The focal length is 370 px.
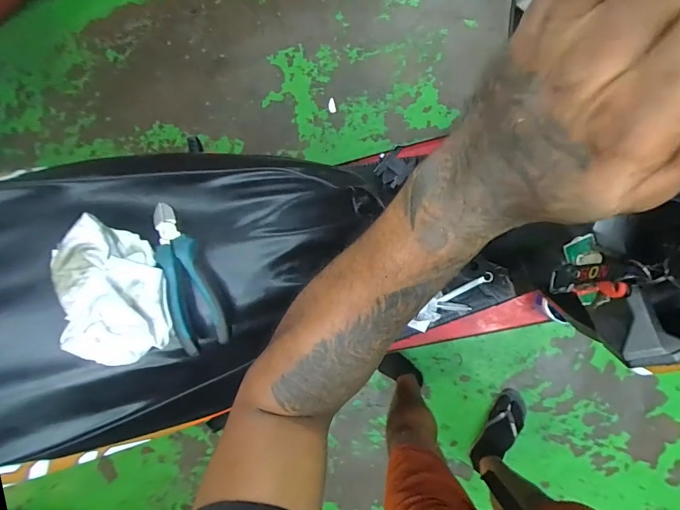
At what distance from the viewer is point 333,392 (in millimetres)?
274

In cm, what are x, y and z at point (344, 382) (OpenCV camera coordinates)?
(0.4, 9.1, 26.6)

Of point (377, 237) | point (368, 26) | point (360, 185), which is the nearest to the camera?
point (377, 237)

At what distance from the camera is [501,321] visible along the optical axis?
1078 millimetres

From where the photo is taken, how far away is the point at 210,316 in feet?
1.245

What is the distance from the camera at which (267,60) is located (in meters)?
1.355

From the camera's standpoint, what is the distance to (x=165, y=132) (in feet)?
4.844

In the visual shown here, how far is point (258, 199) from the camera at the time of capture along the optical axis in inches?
15.94

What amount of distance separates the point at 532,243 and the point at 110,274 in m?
0.786

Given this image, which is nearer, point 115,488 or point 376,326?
point 376,326

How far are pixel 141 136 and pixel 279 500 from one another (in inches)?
59.16

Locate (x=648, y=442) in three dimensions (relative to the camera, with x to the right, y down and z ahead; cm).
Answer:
(93.5, 56.7, 113.2)

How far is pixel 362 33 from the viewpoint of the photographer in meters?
1.349

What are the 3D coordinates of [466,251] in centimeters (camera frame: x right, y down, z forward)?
(6.9, -0.2, 20.3)

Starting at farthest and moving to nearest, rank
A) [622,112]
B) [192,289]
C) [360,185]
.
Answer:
1. [360,185]
2. [192,289]
3. [622,112]

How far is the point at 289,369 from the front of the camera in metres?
0.265

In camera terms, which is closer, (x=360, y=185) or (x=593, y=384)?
(x=360, y=185)

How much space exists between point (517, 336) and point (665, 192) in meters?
1.183

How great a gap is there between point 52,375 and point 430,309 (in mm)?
639

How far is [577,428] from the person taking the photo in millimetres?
1157

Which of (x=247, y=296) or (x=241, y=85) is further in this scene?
(x=241, y=85)

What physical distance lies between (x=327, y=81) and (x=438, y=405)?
1184 millimetres

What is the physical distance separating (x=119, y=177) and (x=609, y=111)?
1.543ft
